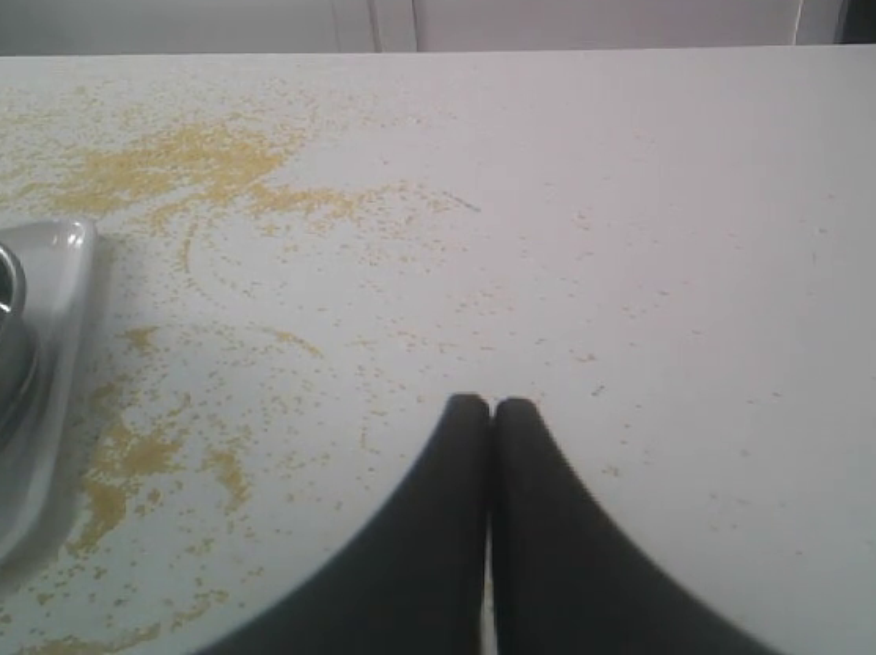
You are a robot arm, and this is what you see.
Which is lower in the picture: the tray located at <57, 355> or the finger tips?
The finger tips.
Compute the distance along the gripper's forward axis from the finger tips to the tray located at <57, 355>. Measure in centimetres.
25.0 cm.
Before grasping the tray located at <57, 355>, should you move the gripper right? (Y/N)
N.
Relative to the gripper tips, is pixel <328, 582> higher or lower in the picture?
Lower.
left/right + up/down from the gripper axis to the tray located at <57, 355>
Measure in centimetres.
Left by 21.5 cm and down by 11.8 cm.
